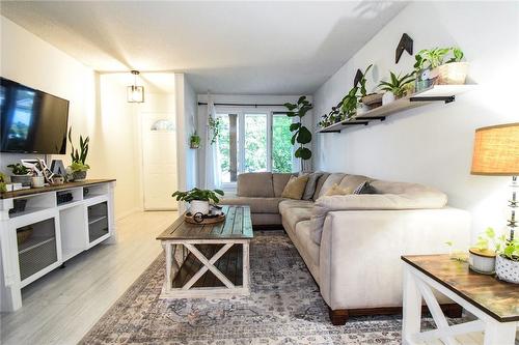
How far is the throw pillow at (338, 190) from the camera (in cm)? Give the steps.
Edges: (324, 193), (352, 191)
True size: about 29.5 cm
Apparent size = sqrt((352 - 324)^2 + (193 - 191)^2) = 28 px
Focal length: about 270 px
Distance = focal length * true size / apparent size = 270 * 29.5 / 28 = 284.5 cm
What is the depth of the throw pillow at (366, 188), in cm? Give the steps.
Edges: (353, 192), (376, 191)
True size: about 19.6 cm
Apparent size = sqrt((376 - 353)^2 + (192 - 191)^2) = 23 px
Distance = focal length * true size / apparent size = 270 * 19.6 / 23 = 230.1 cm
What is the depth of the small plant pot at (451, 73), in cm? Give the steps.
Edges: (435, 72), (468, 72)
True size: about 21.4 cm
Apparent size = 468 - 435 = 33 px
Distance = focal length * true size / apparent size = 270 * 21.4 / 33 = 175.1 cm
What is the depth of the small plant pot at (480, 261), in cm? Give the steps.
Edges: (468, 260), (495, 260)
True size: about 12.8 cm
Apparent size = 495 - 468 = 27 px
Distance = focal length * true size / apparent size = 270 * 12.8 / 27 = 128.0 cm
